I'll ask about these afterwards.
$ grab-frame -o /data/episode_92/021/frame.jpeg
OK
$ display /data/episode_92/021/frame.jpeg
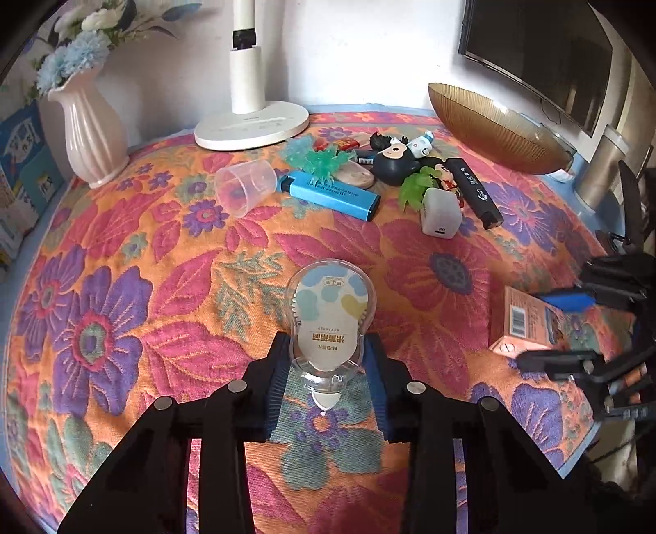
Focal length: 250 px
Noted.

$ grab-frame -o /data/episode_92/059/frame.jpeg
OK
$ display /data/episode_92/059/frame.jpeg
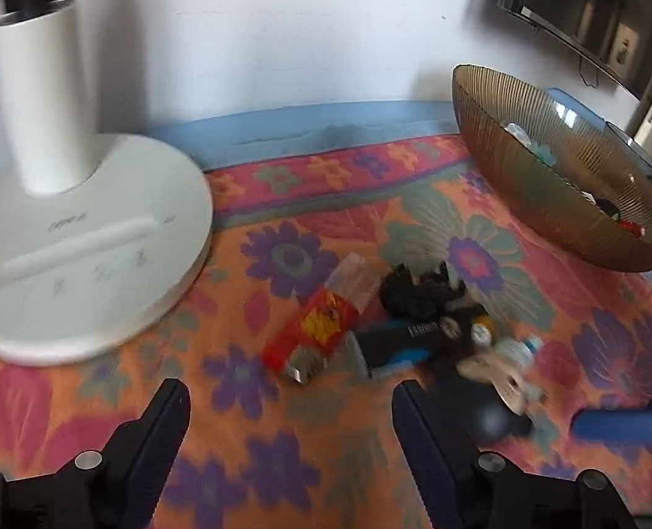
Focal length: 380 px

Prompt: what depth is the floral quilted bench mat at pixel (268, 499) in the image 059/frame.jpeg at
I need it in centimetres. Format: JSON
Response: {"estimate_cm": 11.6}

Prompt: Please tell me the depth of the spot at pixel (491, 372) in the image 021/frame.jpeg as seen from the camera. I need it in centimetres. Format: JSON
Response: {"estimate_cm": 11.6}

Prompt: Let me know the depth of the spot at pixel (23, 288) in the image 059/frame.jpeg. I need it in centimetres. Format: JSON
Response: {"estimate_cm": 12.8}

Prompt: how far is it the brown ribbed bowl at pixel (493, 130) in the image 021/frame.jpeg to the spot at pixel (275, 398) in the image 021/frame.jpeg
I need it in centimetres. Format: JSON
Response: {"estimate_cm": 33.9}

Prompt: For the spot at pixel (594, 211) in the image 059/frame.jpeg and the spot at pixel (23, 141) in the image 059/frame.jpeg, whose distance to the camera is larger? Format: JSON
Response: {"estimate": "spot at pixel (594, 211) in the image 059/frame.jpeg"}

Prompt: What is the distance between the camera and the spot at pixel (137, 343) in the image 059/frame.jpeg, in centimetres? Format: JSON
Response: {"estimate_cm": 14.3}

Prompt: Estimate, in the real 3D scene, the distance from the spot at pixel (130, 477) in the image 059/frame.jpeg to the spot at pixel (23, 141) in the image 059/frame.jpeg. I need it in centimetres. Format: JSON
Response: {"estimate_cm": 17.5}

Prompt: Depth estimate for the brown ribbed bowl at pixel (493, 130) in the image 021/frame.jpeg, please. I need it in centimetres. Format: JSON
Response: {"estimate_cm": 21.7}

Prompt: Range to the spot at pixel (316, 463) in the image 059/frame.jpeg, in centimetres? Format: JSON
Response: {"estimate_cm": 12.9}

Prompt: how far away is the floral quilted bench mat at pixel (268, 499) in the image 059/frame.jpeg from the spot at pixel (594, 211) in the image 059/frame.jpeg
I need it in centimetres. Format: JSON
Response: {"estimate_cm": 23.3}

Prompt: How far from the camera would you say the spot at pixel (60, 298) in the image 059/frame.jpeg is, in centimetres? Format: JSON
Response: {"estimate_cm": 13.2}

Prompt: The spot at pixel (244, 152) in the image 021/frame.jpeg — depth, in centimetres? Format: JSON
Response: {"estimate_cm": 24.7}

